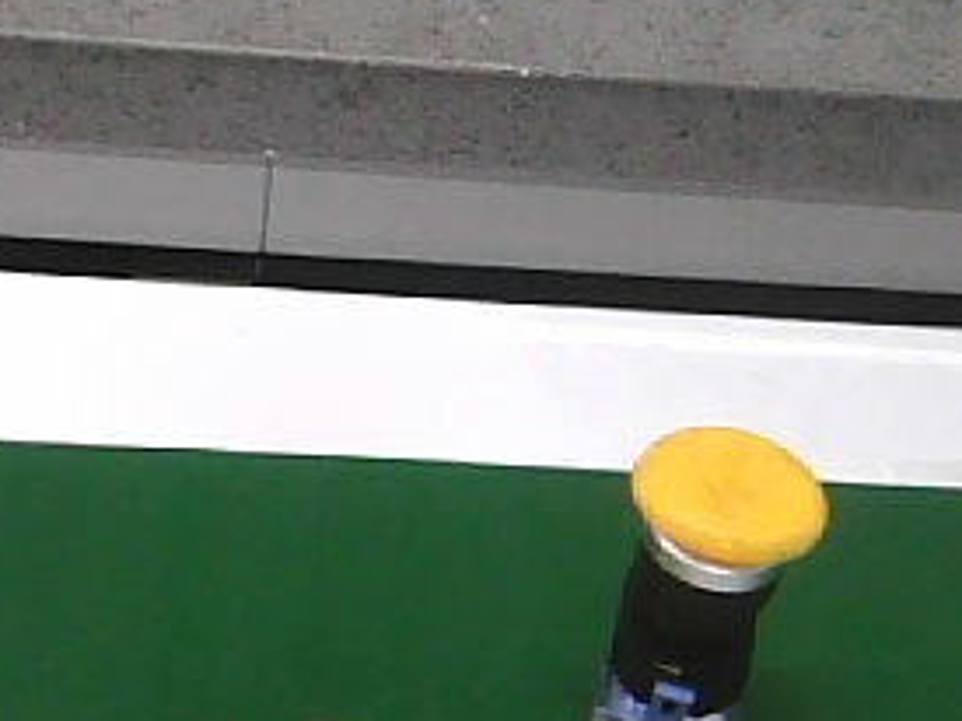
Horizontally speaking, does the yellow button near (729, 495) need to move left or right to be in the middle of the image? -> left
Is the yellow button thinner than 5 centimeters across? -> yes
